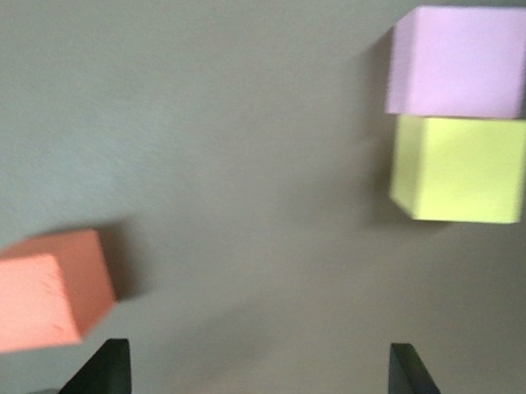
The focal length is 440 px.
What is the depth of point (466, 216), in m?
0.26
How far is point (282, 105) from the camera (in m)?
0.31
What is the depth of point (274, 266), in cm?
33.3
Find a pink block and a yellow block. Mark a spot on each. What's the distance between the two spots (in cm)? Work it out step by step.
Pink block: pixel (459, 59), depth: about 24.2 cm
Yellow block: pixel (459, 169), depth: about 25.1 cm
Gap in the image plane: about 6.0 cm
Depth gap = 25.1 - 24.2 = 0.9 cm
Distance = sqrt(gap in the image plane^2 + depth gap^2) = sqrt(6.0^2 + 0.9^2) = 6.1 cm
